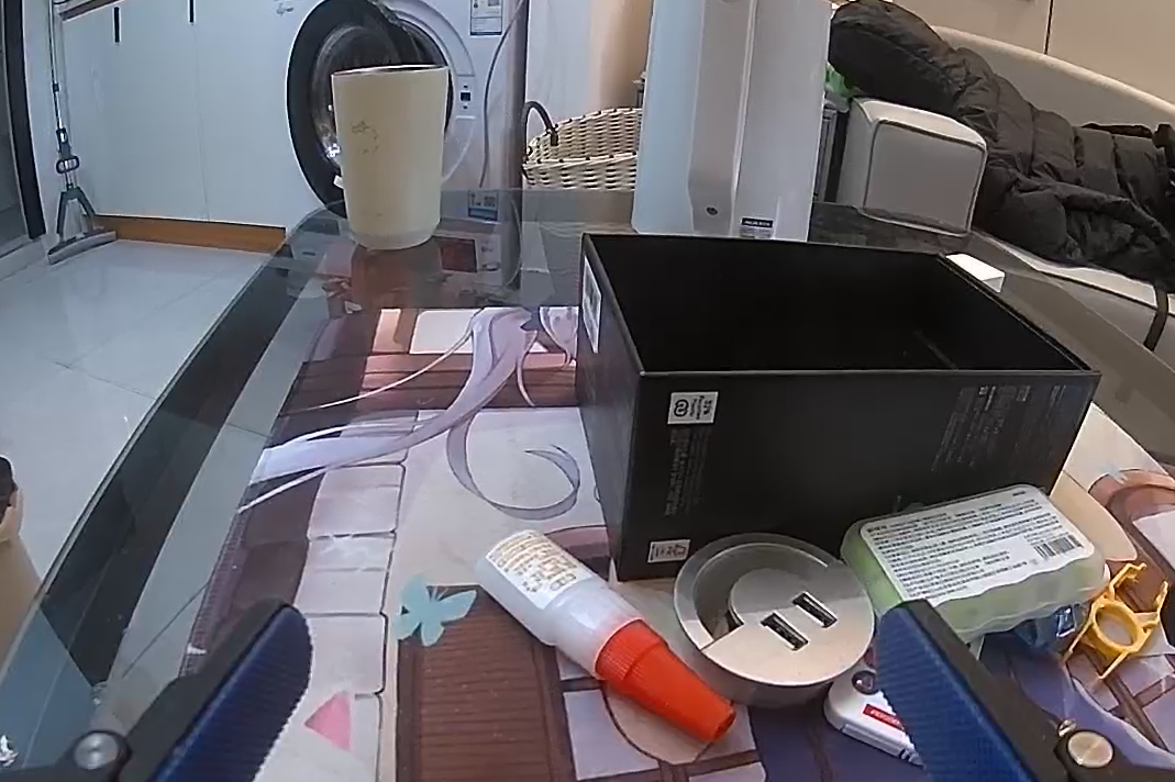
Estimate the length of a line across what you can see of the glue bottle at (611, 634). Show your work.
Real span ≈ 2.1 cm
Edges: (584, 669), (633, 607)
Span in pixels = √((633 − 584)² + (669 − 607)²) = 79 px
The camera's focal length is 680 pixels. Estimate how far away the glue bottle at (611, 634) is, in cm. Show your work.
Depth = focal length × real span ÷ span in pixels = 680 × 2.1 ÷ 79 = 18.1 cm
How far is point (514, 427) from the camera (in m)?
0.28
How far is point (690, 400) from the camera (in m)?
0.18
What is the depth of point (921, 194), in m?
0.89
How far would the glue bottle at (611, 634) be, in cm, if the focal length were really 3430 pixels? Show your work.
Depth = focal length × real span ÷ span in pixels = 3430 × 2.1 ÷ 79 = 91.2 cm
